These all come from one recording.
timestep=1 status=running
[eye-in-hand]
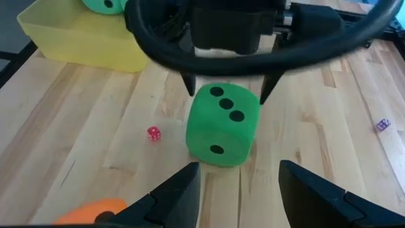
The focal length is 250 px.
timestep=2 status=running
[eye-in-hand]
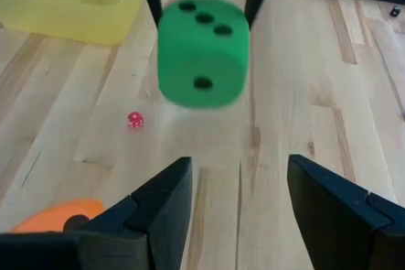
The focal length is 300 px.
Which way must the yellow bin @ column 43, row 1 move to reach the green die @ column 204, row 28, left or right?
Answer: Right.
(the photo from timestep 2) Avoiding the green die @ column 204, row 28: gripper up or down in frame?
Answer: Down.
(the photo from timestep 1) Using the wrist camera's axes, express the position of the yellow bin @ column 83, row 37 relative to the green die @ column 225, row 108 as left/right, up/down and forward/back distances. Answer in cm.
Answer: Left 20.6 cm, up 11.3 cm, forward 7.5 cm.
